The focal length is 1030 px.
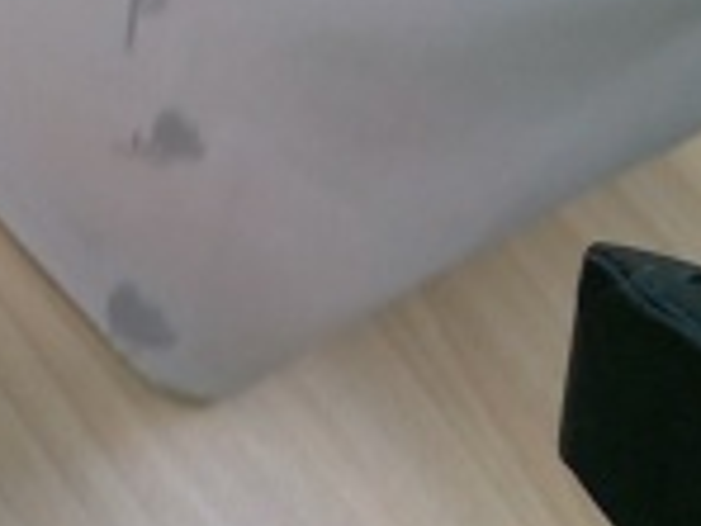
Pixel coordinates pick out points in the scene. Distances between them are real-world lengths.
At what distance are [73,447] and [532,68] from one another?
0.139 m

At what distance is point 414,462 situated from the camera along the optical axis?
0.921 feet

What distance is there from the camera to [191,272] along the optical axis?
0.210 metres

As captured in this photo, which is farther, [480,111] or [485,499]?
[485,499]

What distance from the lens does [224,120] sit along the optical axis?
18.1 cm

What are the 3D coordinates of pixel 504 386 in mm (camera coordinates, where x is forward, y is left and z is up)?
(306, -42, -35)

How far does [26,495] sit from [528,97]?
0.140 meters

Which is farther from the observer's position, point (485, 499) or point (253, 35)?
point (485, 499)

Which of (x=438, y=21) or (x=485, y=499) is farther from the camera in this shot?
(x=485, y=499)

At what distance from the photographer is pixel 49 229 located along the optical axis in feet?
0.752

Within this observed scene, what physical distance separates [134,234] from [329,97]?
0.065m

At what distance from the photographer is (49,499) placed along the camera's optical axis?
0.735 ft

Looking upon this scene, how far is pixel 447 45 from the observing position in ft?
0.495

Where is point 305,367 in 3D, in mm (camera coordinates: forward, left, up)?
(273, 13, -27)

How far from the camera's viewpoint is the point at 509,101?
0.505 feet

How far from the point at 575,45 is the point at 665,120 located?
1.8 cm

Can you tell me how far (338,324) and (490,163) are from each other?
0.171 feet

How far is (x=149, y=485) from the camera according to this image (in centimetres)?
23.8

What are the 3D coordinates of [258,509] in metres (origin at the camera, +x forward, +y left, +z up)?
(0.251, 0.023, -0.060)

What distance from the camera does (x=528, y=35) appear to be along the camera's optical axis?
14.6 cm

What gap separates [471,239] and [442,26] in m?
0.039
